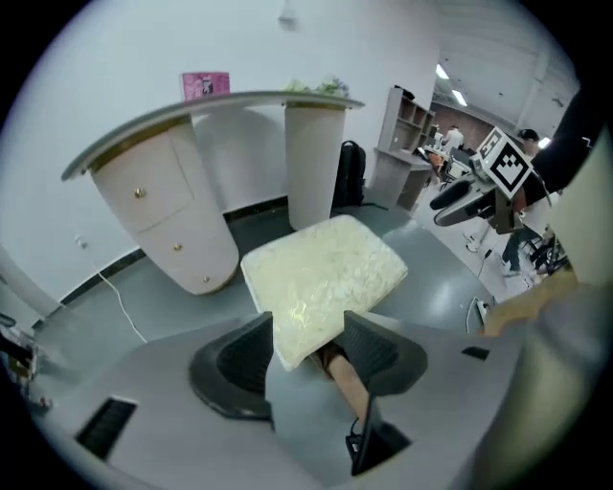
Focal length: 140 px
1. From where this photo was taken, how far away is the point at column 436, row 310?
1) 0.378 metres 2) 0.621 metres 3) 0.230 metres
2
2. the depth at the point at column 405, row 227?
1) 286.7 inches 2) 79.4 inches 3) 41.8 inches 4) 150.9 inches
3
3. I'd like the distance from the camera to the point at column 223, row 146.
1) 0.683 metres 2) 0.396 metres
1
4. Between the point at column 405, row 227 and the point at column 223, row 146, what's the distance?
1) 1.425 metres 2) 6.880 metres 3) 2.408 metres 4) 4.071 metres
1
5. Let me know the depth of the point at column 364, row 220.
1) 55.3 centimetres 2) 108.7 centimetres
2
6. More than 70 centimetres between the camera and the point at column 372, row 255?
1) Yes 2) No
2
